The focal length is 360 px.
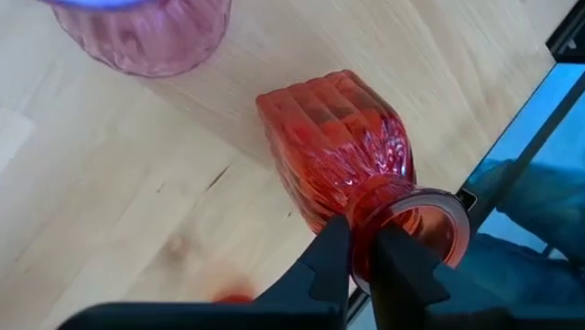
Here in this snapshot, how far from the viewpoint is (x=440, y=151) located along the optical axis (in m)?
0.25

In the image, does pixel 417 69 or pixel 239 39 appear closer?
pixel 239 39

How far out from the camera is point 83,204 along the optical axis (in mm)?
334

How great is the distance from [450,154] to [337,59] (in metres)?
0.12

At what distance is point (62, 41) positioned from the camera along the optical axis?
0.29 m

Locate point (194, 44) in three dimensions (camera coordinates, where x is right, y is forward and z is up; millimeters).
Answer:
(-43, 164, 54)

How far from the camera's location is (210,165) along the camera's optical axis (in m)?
0.36

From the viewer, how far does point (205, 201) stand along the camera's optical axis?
1.198 feet

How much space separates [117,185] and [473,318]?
13.60 inches

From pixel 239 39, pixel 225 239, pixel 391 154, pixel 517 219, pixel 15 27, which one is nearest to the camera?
pixel 391 154

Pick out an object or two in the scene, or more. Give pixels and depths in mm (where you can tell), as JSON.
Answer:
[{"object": "pink vase", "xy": [144, 18]}, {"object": "red vase", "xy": [344, 163], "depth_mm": 119}]

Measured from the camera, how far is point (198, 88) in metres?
0.20

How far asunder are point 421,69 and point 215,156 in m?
0.21

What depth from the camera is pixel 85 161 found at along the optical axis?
324mm

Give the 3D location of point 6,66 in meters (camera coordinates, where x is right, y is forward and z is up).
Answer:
(-0.216, 0.289, 0.075)

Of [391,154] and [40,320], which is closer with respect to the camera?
[391,154]

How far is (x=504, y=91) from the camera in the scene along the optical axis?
256 mm

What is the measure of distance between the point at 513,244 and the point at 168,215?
2.244ft
